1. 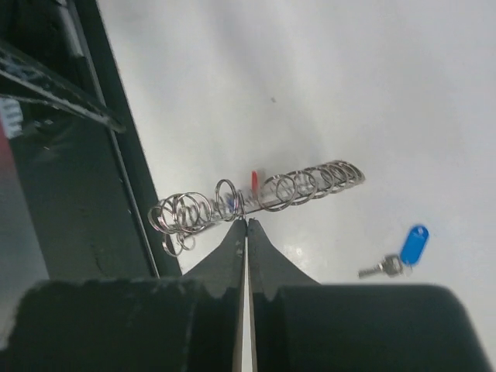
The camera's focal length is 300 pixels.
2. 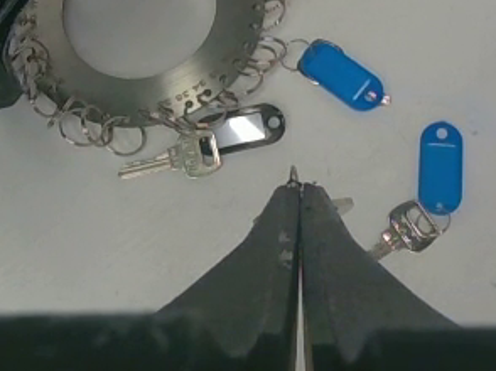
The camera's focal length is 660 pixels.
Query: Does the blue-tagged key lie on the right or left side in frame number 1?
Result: Right
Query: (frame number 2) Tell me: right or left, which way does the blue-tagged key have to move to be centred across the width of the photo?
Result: Left
